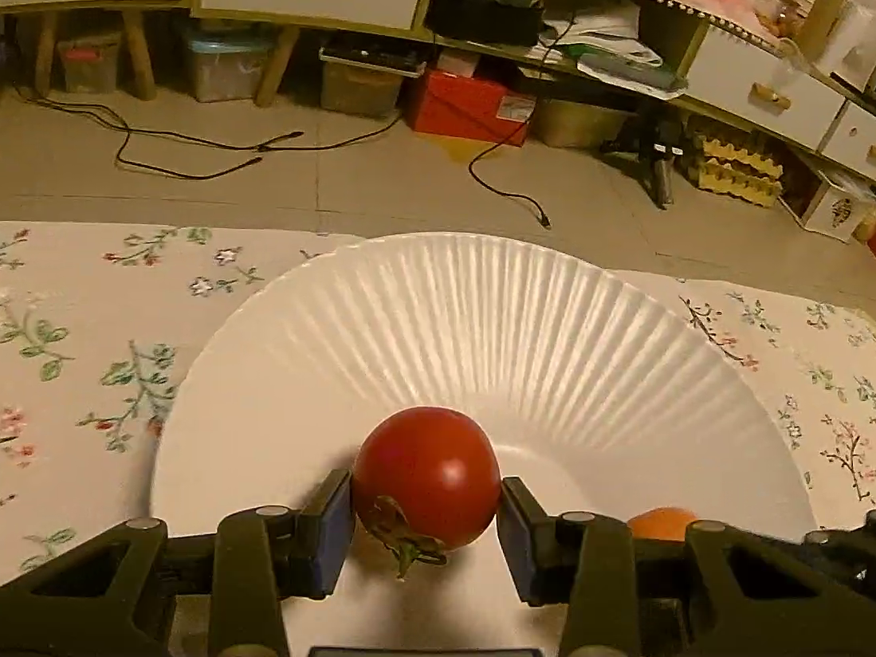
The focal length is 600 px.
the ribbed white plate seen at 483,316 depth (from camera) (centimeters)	22.3
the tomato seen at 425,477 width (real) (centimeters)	3.8
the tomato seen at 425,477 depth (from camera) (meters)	0.136
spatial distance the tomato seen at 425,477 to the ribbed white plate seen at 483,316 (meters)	0.099
